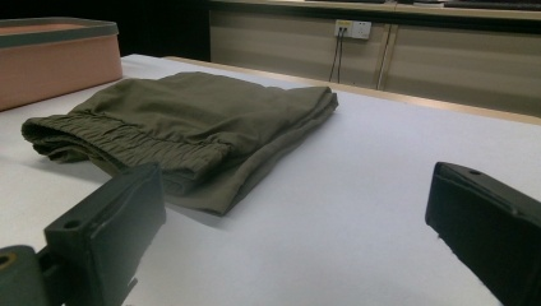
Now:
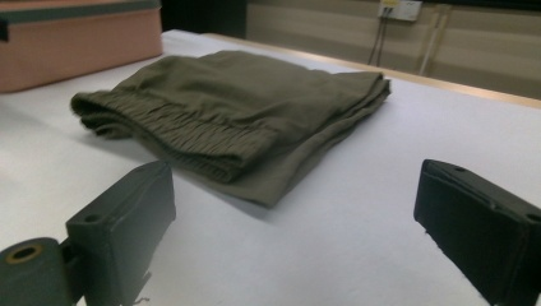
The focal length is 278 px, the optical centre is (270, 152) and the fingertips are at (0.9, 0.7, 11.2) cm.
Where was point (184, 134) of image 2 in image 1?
[140, 152]
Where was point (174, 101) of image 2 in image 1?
[130, 122]
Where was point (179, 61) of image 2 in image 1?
[136, 84]
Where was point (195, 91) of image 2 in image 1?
[152, 111]
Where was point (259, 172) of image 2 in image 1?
[212, 183]
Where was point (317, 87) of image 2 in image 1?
[269, 102]
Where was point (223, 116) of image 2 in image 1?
[178, 134]
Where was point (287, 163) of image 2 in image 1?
[238, 173]
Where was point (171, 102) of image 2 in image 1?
[127, 123]
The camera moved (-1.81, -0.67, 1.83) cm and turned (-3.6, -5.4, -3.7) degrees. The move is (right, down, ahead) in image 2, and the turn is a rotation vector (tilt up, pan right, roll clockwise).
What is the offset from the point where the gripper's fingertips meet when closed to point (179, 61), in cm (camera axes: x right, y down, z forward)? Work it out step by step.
Same point in image 1: (136, 84)
Lens distortion: small
Without the rotation = (136, 84) rotated by (3.6, 5.4, 3.7) degrees = (170, 61)
Shift in x = 170 - 179 = -9 px, too small to triangulate
Depth by eye ≈ 31.9 cm
Right of the camera = (x - centre x) * depth / focal length = (179 - 270) * 31.9 / 278 = -10.4 cm
Down from the camera = (y - centre y) * depth / focal length = (61 - 152) * 31.9 / 278 = -10.4 cm
Offset = (right, down, depth) - fingertips = (-10.4, -10.4, 31.9) - (0.9, 0.7, 11.2) = (-11.3, -11.1, 20.7) cm
Would closing now pinch that exact spot? no
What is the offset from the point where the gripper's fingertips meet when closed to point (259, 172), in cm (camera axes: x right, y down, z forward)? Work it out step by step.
Same point in image 1: (212, 183)
Lens distortion: small
Without the rotation = (212, 183) rotated by (3.6, 5.4, 3.7) degrees = (238, 162)
Shift in x = 238 - 259 = -21 px
Pixels from centre = 238 - 270 = -32 px
Depth = (focal length * move right - pixels from centre * move ahead) / shift = (278 * (-1.81) - (-32) * 1.83) / (-21) = (-503.18 - (-58.56)) / (-21) = -444.62 / (-21) = 21.2 cm
Right of the camera = (x - centre x) * depth / focal length = (259 - 270) * 21.2 / 278 = -0.8 cm
Down from the camera = (y - centre y) * depth / focal length = (172 - 152) * 21.2 / 278 = 1.5 cm
Offset = (right, down, depth) - fingertips = (-0.8, 1.5, 21.2) - (0.9, 0.7, 11.2) = (-1.7, 0.8, 10.0) cm
Would closing now pinch that exact spot? no
